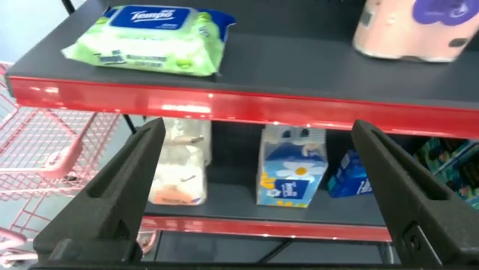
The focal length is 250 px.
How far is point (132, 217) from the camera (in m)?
0.088
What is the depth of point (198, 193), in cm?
61.8
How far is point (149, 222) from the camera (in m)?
0.630
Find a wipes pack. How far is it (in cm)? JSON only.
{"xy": [150, 41], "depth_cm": 29.7}
